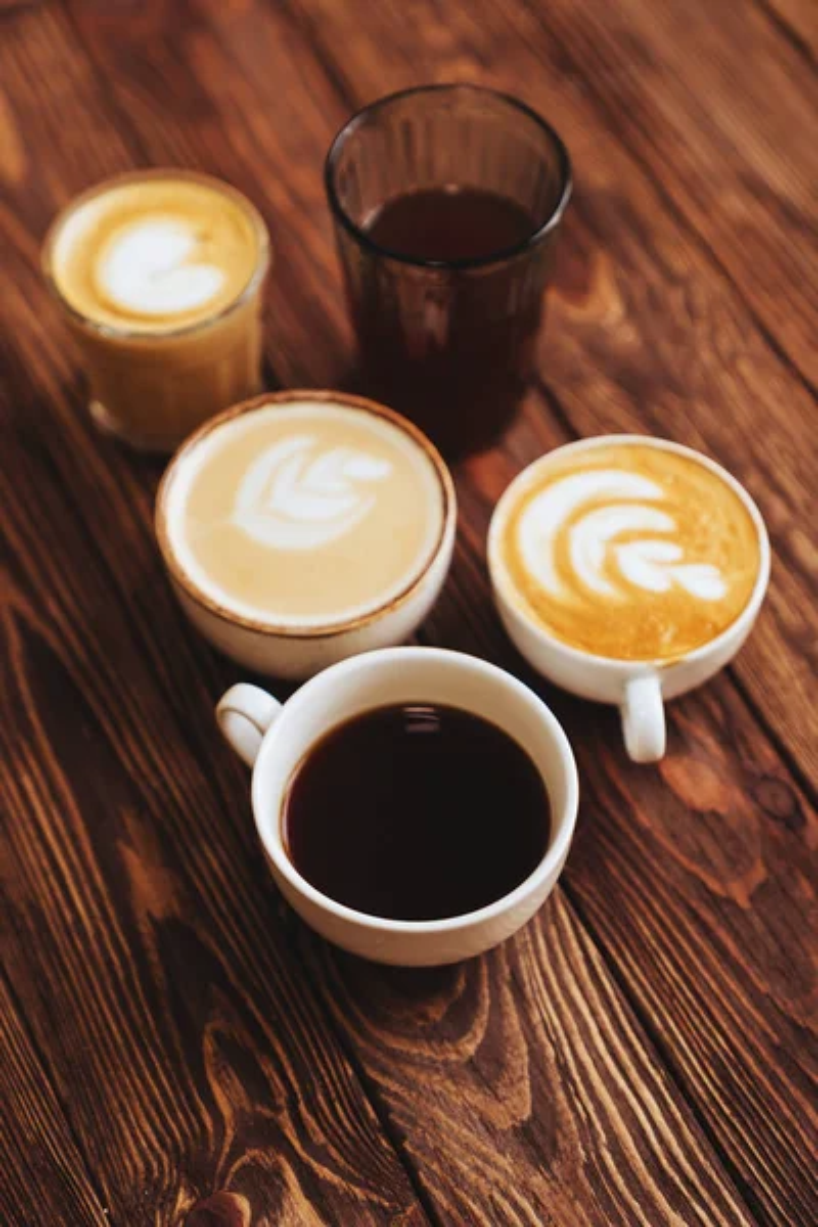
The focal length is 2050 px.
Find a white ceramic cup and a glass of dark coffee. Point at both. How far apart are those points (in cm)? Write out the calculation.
White ceramic cup: at (377, 690), depth: about 61.3 cm
Glass of dark coffee: at (448, 250), depth: about 69.0 cm
Gap in the image plane: about 14.7 cm
Depth gap = 69.0 - 61.3 = 7.7 cm
Straight-line distance = sqrt(gap in the image plane^2 + depth gap^2) = sqrt(14.7^2 + 7.7^2) = 16.6 cm
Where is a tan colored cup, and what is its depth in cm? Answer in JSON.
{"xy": [164, 356], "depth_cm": 68.0}
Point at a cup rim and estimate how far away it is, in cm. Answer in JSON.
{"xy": [448, 921], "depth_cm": 55.3}
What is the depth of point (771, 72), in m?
0.810
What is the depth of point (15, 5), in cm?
83.6
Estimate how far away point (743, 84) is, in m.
0.806
